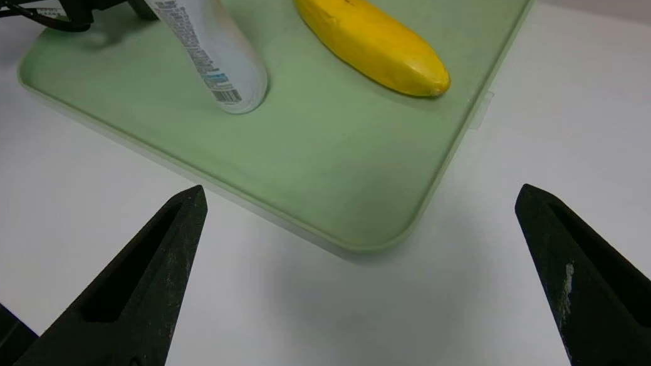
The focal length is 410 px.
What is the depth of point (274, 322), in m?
0.24
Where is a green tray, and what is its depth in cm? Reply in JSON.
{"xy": [327, 169], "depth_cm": 26.6}
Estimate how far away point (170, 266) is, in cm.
9.2
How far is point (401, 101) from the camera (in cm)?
27.2
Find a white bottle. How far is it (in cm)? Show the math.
Pixel: (212, 47)
Opposite edges: (187, 54), (234, 21)
Size in the image = √((234 - 187)² + (54 - 21)²) = 57 px
Real size ≈ 3.5 cm
Depth = focal length × real size / size in the image = 410 × 3.5 / 57 = 25.2 cm
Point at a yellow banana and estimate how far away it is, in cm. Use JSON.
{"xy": [368, 40], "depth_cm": 25.6}
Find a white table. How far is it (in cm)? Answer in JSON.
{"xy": [578, 131], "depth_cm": 24.3}
